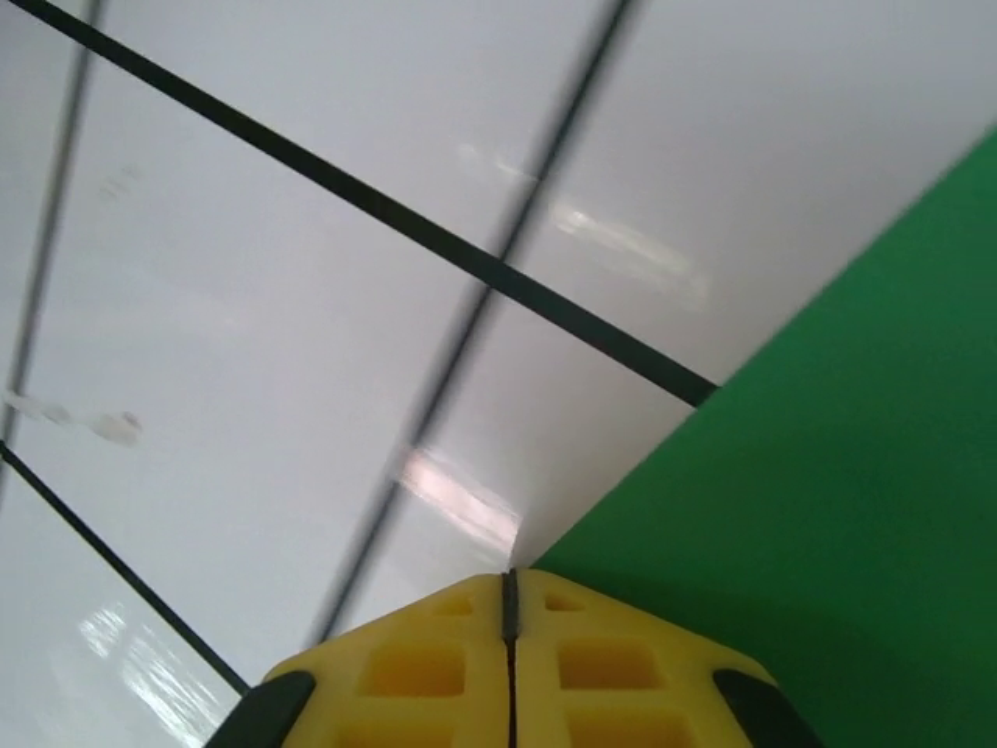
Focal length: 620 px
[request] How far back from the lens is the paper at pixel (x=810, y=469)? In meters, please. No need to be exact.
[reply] 0.07 m
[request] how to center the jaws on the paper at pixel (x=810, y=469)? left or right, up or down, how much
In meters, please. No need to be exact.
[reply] 0.03 m to the right / 0.03 m up
